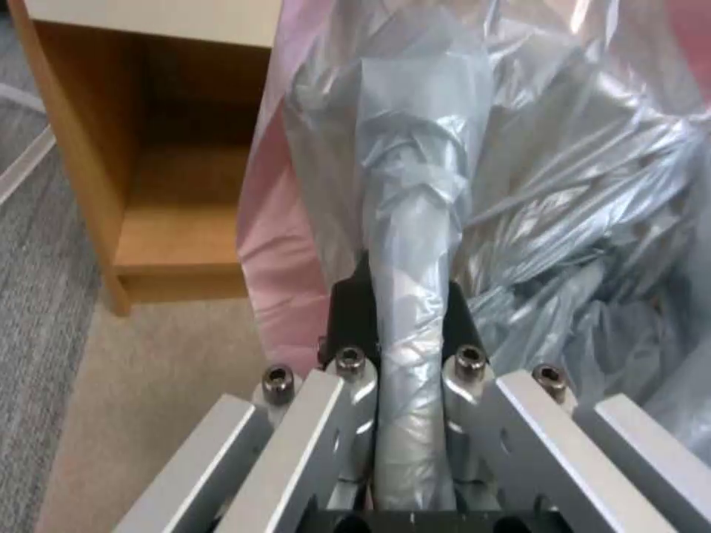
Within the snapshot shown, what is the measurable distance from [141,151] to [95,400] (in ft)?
0.891

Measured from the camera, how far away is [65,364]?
0.408 metres

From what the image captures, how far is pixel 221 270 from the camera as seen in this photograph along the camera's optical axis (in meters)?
0.444

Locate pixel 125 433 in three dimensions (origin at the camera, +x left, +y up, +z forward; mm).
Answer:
(246, -135, 384)

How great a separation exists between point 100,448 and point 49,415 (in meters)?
0.063

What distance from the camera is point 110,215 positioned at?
0.407 metres

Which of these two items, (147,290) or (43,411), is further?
(147,290)

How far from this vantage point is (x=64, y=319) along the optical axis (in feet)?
1.428

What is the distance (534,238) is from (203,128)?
55.8cm

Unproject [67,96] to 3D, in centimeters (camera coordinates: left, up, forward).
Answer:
(24.9, 10.9, 31.0)

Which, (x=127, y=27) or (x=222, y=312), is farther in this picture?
(x=222, y=312)

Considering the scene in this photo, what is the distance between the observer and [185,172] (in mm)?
519

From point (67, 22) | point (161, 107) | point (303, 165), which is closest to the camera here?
point (303, 165)

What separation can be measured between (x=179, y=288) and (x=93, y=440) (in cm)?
15.1

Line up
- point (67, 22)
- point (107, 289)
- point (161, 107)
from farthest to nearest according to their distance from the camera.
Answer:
point (161, 107) > point (107, 289) > point (67, 22)

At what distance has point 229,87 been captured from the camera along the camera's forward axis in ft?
2.078

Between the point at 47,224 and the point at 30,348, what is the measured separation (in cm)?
15.5

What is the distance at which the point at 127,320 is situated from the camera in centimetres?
45.0

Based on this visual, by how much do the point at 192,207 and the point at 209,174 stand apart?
0.061 meters

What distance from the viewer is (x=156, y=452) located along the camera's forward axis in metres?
0.381

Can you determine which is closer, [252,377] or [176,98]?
[252,377]

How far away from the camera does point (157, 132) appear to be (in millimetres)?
558

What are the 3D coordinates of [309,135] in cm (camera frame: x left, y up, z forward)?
(1.8, 3.8, 14.3)
